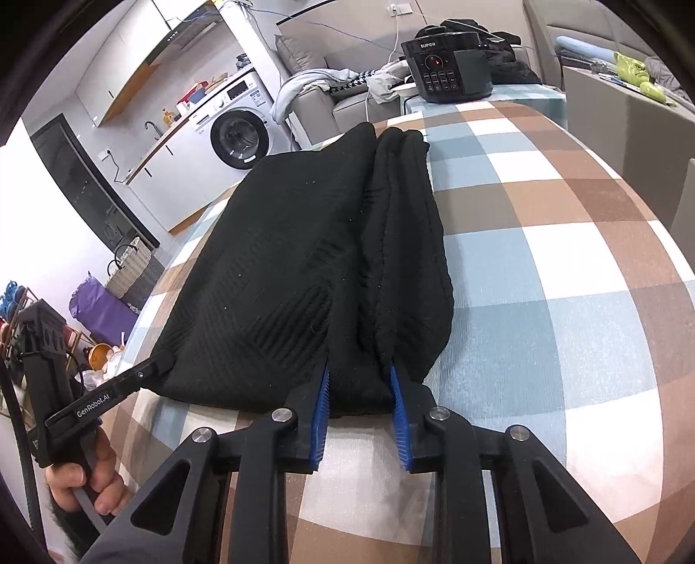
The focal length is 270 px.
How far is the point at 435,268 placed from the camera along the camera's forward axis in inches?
7.22

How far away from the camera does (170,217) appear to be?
9.389 feet

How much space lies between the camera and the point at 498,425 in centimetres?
12.2

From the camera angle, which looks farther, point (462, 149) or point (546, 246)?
point (462, 149)

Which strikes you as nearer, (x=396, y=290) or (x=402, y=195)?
(x=396, y=290)

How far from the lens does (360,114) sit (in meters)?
1.417

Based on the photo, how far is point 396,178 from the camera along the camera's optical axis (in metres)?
0.247

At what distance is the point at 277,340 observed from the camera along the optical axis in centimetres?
17.5

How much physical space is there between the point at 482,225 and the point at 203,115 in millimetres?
2872

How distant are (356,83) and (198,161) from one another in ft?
6.612

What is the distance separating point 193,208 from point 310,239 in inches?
138.92

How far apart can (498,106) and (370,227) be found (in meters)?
0.384

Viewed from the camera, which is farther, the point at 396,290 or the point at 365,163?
the point at 365,163

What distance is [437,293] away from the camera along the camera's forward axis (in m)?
0.173

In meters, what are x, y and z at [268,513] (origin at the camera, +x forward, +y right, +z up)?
(0.044, -0.021, -0.049)

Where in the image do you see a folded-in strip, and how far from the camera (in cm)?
(404,226), 20.1 cm

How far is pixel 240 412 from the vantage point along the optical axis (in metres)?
0.187

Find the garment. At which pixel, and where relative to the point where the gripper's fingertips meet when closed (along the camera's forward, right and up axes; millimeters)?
[282, 260], offset (100, -70, 73)

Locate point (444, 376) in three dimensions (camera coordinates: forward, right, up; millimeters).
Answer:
(152, 51, -45)
